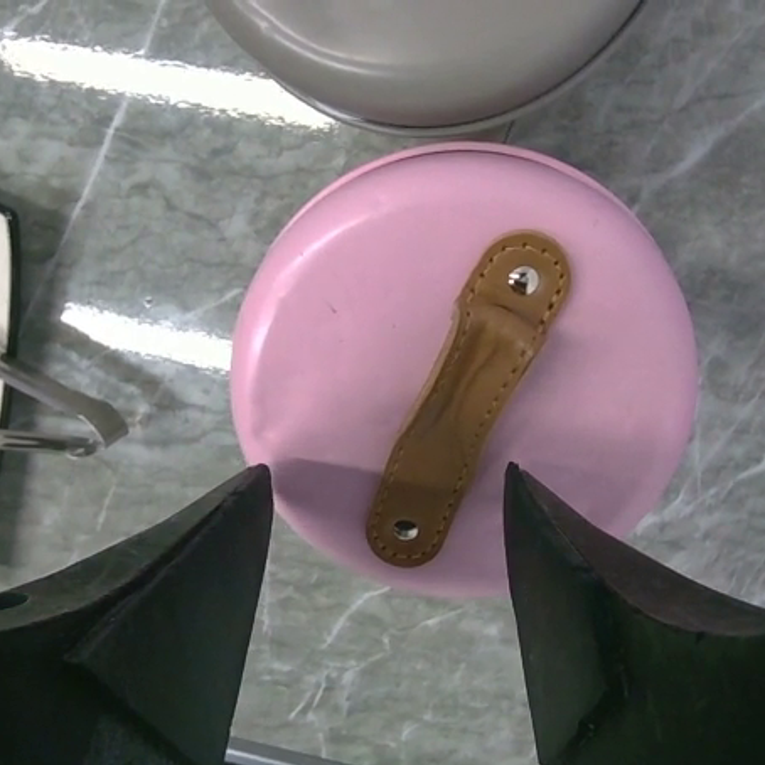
<question>How wide do my fingers need to spread to hold the brown strap? (in mm) Tell me briefly.</question>
<answer>16 millimetres wide.</answer>
<question>What's your best estimate of how long the brown strap is? (in mm) Tell me briefly.</question>
<answer>82 millimetres or so.</answer>
<question>Camera distance of the brown strap? (in mm) Tell me briefly.</question>
<answer>That's 133 millimetres.</answer>
